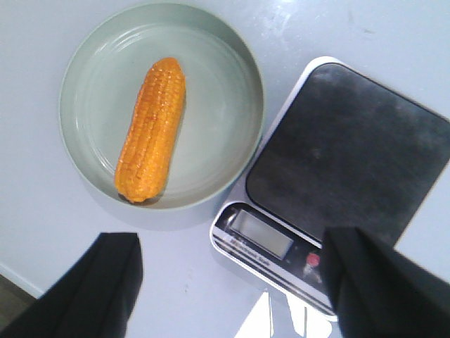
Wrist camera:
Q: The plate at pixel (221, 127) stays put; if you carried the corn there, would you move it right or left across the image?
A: right
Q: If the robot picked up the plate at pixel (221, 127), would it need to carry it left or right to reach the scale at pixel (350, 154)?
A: right
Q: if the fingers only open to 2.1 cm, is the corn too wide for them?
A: Yes
